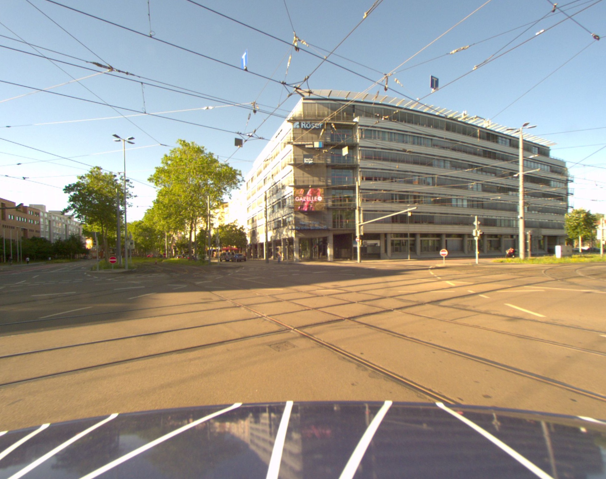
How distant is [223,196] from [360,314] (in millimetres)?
43904

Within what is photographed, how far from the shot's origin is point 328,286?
583 inches

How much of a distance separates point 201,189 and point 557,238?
82305mm

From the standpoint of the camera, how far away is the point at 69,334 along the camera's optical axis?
20.0 ft

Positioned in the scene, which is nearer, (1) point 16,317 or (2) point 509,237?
(1) point 16,317

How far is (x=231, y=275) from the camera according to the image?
69.6 feet

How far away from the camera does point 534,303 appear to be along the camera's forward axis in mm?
9628

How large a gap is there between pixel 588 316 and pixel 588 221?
37302 mm

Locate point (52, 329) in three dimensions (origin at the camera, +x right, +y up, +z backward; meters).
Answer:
(-5.96, -2.13, -6.55)

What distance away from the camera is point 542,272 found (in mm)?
22554

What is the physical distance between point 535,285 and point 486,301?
6487mm

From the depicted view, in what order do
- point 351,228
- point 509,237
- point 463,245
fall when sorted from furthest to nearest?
1. point 509,237
2. point 463,245
3. point 351,228

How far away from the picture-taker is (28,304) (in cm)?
1006

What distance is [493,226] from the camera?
58.0 meters

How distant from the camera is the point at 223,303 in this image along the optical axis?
32.3 ft

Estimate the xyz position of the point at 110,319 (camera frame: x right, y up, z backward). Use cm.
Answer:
(-523, -215, -757)

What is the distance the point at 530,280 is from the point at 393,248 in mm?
31800

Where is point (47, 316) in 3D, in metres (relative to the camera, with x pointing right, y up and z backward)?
(-7.33, -2.19, -7.93)

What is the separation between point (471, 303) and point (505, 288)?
4.86 m

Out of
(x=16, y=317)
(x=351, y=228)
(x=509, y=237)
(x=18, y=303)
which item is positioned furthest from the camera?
(x=509, y=237)

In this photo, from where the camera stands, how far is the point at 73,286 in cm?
1590

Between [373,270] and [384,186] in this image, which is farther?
[384,186]

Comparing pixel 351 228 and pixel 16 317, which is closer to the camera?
pixel 16 317
